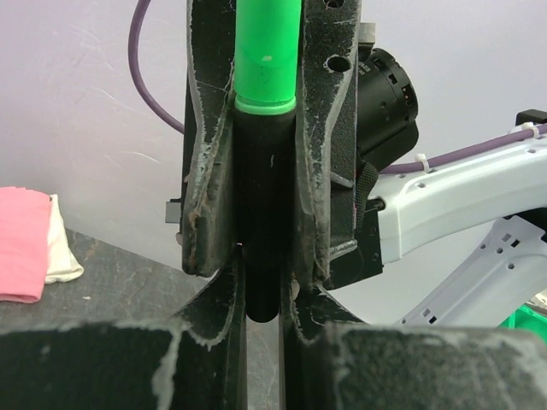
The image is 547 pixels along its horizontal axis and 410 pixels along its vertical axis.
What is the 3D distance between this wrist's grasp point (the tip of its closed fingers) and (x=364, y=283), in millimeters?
593

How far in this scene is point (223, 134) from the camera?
93 mm

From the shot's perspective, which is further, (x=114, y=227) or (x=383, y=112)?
(x=114, y=227)

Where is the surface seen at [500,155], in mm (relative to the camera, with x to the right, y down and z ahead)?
(178, -39, 290)

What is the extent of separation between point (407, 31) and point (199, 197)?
0.589 metres

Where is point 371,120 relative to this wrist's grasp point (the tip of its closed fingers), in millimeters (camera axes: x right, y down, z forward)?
(63, -71, 77)

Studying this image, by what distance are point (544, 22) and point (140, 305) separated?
726 millimetres

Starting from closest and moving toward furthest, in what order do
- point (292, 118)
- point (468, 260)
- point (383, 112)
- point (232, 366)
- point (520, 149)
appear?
point (232, 366) → point (292, 118) → point (383, 112) → point (520, 149) → point (468, 260)

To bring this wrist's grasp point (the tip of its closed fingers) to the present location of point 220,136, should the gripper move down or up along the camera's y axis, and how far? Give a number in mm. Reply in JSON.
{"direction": "up", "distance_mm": 36}

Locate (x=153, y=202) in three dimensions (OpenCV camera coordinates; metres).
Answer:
(-0.219, -0.005, 0.671)

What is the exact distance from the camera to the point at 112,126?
63.0cm

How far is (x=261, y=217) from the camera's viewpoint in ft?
0.347

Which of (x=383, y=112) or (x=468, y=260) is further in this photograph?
(x=468, y=260)

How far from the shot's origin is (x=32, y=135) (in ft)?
2.115

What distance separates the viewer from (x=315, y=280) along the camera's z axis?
0.071 meters

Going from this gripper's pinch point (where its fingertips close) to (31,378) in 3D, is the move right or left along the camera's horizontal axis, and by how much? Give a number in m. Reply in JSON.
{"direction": "left", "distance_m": 0.017}

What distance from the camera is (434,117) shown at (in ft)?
1.954

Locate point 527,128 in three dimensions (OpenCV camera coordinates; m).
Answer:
(0.210, -0.063, 0.305)

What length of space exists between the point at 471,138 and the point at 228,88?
23.58 inches

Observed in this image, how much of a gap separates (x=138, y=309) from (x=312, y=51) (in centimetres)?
50.0

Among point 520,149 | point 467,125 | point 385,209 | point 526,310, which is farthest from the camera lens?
point 526,310

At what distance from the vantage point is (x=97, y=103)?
61.9 centimetres

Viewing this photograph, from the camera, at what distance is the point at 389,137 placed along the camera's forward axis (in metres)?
0.242

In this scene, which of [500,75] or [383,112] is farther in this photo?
[500,75]

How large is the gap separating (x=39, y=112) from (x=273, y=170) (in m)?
0.684

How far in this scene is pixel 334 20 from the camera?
0.439ft

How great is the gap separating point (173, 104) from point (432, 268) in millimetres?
543
